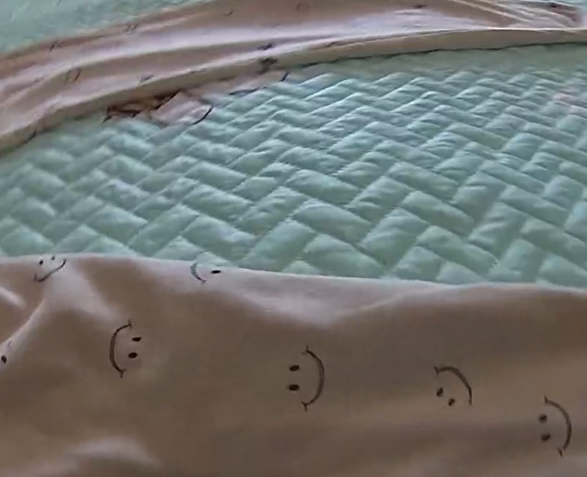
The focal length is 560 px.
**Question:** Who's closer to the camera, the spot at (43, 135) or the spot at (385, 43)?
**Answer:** The spot at (43, 135).

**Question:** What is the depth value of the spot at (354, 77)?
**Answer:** About 33.0 cm.

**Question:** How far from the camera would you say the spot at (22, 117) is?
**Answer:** About 32.4 cm.

